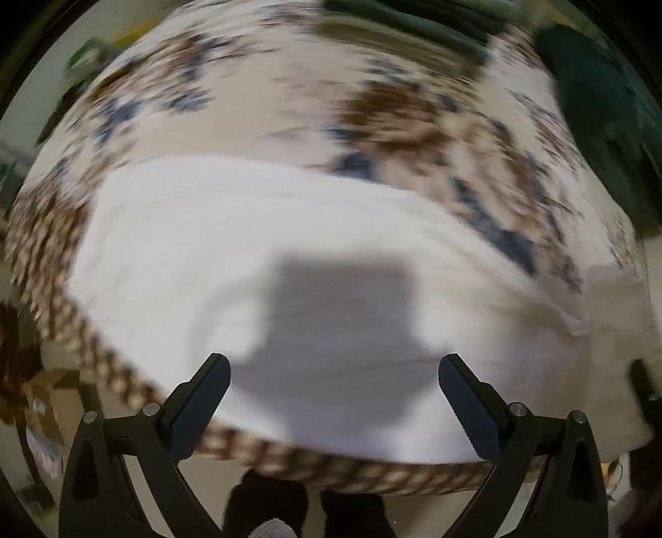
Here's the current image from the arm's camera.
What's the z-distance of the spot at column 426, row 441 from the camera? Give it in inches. It's about 7.2in away.
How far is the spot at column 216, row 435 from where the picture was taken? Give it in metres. Approximately 0.174m.
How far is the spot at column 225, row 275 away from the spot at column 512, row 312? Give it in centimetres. That's roughly 28.1cm.
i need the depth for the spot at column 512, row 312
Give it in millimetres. It's about 219mm away.
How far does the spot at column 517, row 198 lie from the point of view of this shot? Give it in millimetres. It's roughly 258mm from the lens.
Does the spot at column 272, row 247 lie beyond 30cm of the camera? no
